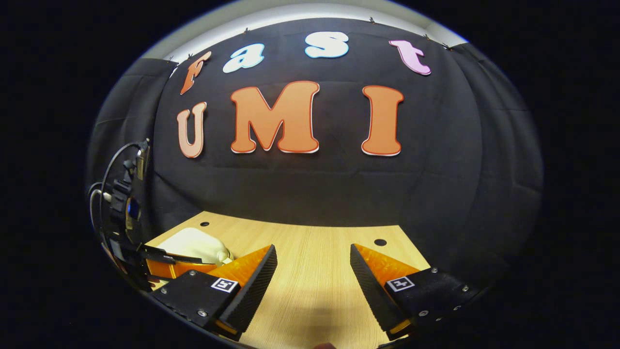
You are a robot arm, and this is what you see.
range delta the spot at (261, 92) minus the spot at (429, 272): 41.2 centimetres.
the black cloth wall at pixel (310, 184) z distance from camera: 61.8 centimetres.
sensor-to-spot at (430, 149) distance: 49.9 centimetres.
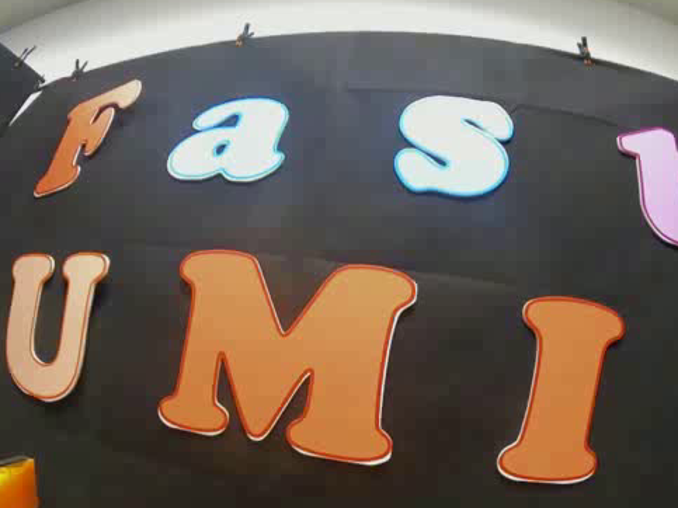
the spot at (197, 390) z distance from camera: 61.6 centimetres.
sensor-to-spot at (458, 142) distance: 70.5 centimetres.
